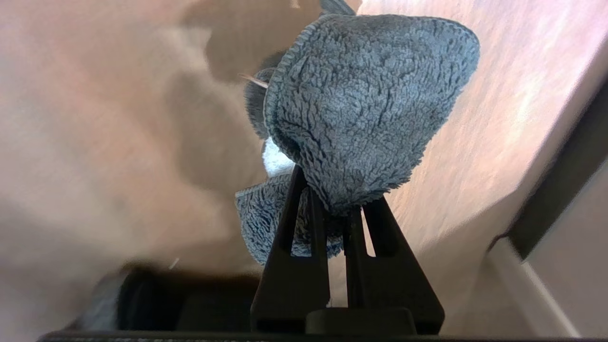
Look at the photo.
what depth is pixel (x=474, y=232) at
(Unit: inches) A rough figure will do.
Roughly 20 in.
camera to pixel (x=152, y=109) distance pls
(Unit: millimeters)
Depth: 321 mm.
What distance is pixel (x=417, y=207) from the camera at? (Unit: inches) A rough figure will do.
Looks like 18 in.
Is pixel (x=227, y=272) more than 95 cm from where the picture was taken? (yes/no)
no
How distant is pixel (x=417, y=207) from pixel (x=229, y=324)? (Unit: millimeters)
Around 343 mm, point to point.
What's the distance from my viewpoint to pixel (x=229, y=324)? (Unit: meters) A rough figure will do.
About 0.47 m.
